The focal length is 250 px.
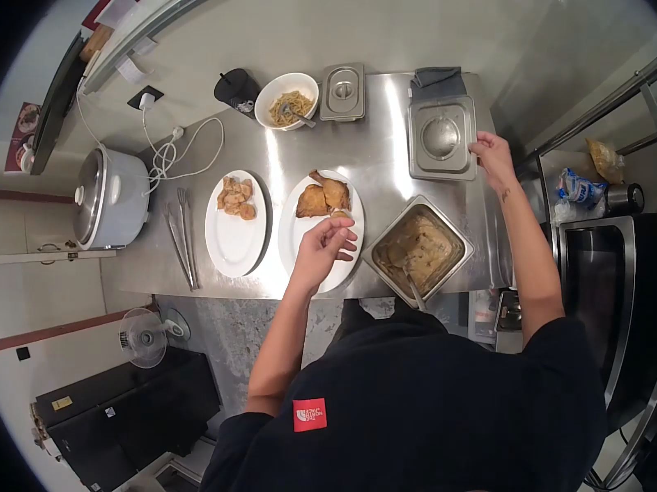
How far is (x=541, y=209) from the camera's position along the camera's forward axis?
533 millimetres

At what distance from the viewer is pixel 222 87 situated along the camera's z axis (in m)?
0.510

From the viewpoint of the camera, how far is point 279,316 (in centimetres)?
35.1

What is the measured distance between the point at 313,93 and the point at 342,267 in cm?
45.5

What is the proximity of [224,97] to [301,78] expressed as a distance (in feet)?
0.666

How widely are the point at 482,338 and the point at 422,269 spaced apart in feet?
2.453

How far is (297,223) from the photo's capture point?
2.020 ft

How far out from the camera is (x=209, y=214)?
0.681m

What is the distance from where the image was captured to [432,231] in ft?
1.756

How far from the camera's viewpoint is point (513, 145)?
37.71 inches

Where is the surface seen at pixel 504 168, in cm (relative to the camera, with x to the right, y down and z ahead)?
(28.9, -13.2, 33.0)

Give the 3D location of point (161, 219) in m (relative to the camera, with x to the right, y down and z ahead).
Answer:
(-0.590, -0.095, 0.745)

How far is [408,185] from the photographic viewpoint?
2.911m

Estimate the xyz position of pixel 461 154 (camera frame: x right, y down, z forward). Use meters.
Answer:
(0.250, -0.178, 0.410)

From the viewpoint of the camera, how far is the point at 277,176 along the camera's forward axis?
13.557 ft
